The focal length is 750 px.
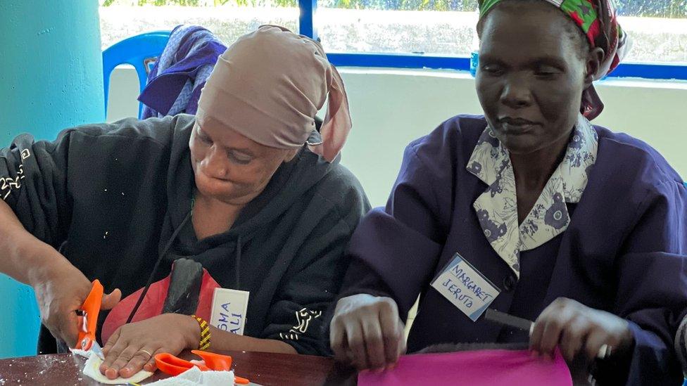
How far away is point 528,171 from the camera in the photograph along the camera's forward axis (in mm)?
1483

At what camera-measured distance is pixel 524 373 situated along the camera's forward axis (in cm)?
115

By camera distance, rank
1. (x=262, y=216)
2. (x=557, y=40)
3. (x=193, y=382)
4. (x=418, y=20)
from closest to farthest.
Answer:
(x=193, y=382) → (x=557, y=40) → (x=262, y=216) → (x=418, y=20)

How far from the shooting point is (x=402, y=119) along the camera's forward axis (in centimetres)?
333

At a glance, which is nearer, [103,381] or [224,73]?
[103,381]

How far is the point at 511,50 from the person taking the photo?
132 centimetres

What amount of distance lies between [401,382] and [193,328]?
392mm

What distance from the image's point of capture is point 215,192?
1.53 meters

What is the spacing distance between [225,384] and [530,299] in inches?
24.1

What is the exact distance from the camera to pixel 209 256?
156 cm

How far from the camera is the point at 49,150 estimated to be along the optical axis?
1624mm

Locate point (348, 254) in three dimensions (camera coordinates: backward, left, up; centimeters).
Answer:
(-147, -1, -12)

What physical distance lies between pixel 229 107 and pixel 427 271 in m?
0.50

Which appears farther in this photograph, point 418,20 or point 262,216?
point 418,20

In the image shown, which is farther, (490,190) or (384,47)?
(384,47)

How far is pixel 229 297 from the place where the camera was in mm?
1507

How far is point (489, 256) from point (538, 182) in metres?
0.18

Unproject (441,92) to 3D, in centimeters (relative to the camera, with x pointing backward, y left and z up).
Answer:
(-326, -43, 44)

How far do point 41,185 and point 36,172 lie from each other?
3 centimetres

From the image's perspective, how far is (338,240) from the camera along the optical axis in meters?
1.55

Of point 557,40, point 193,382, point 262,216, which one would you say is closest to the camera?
point 193,382

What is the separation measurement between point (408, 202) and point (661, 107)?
6.28 ft

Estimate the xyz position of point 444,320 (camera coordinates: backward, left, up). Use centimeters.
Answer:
(-146, -20, -25)
